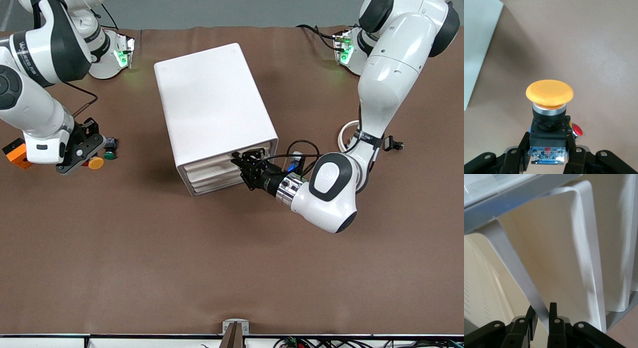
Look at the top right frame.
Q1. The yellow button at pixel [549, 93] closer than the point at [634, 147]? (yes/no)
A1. yes

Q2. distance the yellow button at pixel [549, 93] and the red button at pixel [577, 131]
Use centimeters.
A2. Estimated: 36.0 cm.

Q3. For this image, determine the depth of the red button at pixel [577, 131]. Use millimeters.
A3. About 435 mm.

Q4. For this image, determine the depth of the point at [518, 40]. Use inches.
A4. 15.8 in from the camera.

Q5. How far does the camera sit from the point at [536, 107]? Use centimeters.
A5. Somewhere near 11.4 cm.

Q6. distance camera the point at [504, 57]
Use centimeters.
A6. Looks like 41.9 cm.

